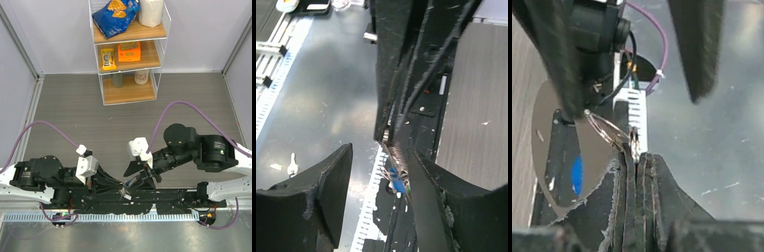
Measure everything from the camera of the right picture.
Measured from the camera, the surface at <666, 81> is 615 mm away.
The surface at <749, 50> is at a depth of 686 mm.
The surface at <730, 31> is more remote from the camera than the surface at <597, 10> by 243 mm.
